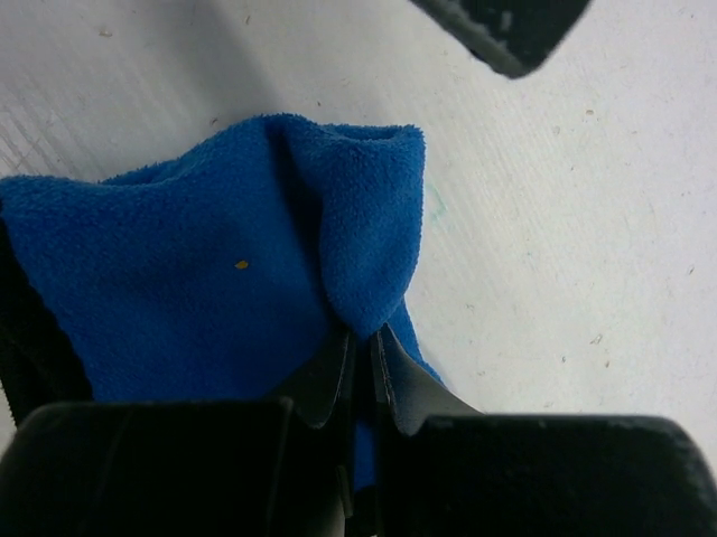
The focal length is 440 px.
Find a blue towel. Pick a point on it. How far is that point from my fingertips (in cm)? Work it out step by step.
Where the fingertips would meet: pixel (363, 328), depth: about 14.9 cm
Blue towel: pixel (195, 274), depth: about 12.1 cm
Forward = object depth - fingertip depth = 12.1 - 14.9 = -2.8 cm
Right of the fingertips: about -4.6 cm
Down from the fingertips: about -1.8 cm
Total distance = sqrt(forward^2 + right^2 + down^2) = sqrt((-2.8)^2 + (-4.6)^2 + (-1.8)^2) = 5.7 cm
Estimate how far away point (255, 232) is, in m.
0.124
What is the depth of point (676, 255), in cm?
21.3
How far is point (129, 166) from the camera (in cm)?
13.0
